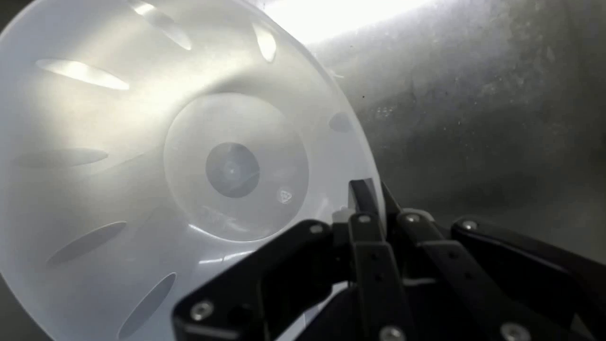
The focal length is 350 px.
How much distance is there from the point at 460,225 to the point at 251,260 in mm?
73

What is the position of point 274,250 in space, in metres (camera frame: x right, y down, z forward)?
(-0.010, 0.025, 0.110)

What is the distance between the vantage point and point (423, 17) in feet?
0.671

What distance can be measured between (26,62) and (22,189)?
0.061m

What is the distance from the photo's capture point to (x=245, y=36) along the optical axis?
6.46 inches

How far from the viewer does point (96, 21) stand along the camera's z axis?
0.482 feet

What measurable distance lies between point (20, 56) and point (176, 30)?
0.063 meters

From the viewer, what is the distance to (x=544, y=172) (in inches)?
7.82

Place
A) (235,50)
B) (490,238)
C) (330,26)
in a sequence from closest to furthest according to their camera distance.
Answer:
(490,238) → (235,50) → (330,26)

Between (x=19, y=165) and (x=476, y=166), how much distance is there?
0.791 feet

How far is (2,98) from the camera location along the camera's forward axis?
0.488ft

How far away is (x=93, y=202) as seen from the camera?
197mm

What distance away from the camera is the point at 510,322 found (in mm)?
73

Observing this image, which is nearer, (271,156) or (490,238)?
(490,238)

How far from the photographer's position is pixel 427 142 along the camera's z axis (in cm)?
21.2

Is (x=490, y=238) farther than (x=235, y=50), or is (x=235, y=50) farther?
(x=235, y=50)

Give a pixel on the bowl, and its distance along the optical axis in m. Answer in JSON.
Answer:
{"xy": [236, 128], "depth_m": 0.212}

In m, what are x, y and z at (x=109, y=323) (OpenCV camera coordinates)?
(-0.107, 0.083, 0.190)
